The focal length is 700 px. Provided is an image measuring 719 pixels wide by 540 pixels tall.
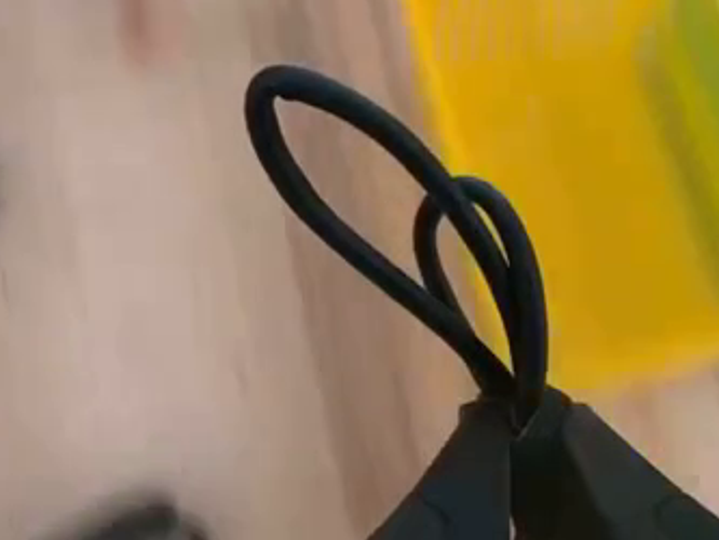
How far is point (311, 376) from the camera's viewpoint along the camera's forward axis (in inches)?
9.34

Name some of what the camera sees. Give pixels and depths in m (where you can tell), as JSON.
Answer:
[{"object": "bundled cable", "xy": [413, 225]}, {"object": "yellow basket", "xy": [607, 160], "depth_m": 0.266}]

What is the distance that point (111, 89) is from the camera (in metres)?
0.26

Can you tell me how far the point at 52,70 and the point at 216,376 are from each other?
124mm

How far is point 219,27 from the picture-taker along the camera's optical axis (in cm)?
27.5

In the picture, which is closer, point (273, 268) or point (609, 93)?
point (273, 268)

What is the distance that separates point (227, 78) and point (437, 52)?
0.254 feet

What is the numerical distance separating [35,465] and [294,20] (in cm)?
18.0

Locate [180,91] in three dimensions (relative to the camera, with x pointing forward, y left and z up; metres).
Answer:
(0.266, 0.063, 0.063)

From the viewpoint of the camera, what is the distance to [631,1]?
0.841 feet

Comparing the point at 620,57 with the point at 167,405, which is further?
the point at 620,57

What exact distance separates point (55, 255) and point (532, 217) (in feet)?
0.54

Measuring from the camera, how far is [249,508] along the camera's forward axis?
8.78 inches

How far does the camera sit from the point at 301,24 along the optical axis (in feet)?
0.91

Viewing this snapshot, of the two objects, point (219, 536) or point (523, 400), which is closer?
point (523, 400)

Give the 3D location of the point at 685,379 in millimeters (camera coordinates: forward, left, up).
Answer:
(246, -122, -41)

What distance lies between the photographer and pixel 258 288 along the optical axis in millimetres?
245

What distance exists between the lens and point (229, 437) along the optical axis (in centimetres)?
22.9
